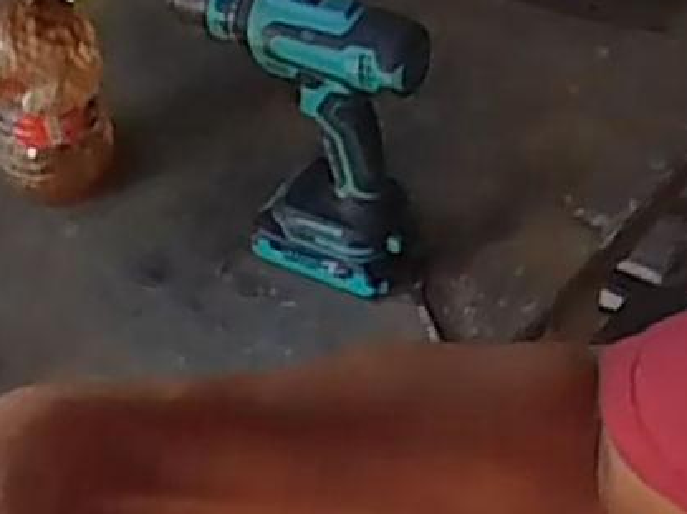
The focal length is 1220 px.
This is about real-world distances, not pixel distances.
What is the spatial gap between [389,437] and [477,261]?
487mm

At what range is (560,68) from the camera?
3.541ft

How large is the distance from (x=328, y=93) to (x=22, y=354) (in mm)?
292

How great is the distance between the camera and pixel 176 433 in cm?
36.3

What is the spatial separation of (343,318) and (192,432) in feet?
1.72

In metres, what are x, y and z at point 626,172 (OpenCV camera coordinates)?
(0.229, -0.068, 0.989)

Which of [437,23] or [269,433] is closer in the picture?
[269,433]

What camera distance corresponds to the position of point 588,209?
946 millimetres

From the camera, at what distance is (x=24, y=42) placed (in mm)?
893

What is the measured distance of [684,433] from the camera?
0.42 m

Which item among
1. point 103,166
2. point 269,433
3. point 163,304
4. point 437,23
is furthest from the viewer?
point 437,23

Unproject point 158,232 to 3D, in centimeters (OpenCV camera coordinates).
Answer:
(-14.4, -1.9, 95.1)

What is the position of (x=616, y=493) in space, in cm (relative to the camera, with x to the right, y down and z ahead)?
(10.4, 9.0, 46.8)

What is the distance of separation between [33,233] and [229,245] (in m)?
0.15

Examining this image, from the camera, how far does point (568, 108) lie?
1051mm

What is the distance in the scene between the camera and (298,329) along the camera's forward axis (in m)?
0.88

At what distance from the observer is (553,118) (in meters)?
1.04

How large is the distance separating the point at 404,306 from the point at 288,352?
9.0 cm

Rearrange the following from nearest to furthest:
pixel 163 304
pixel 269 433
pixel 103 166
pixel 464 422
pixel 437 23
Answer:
1. pixel 269 433
2. pixel 464 422
3. pixel 163 304
4. pixel 103 166
5. pixel 437 23

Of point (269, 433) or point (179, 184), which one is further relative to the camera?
point (179, 184)

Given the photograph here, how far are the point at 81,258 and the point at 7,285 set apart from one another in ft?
0.19

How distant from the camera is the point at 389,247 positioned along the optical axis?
0.88 meters

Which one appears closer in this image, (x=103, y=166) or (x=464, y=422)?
(x=464, y=422)
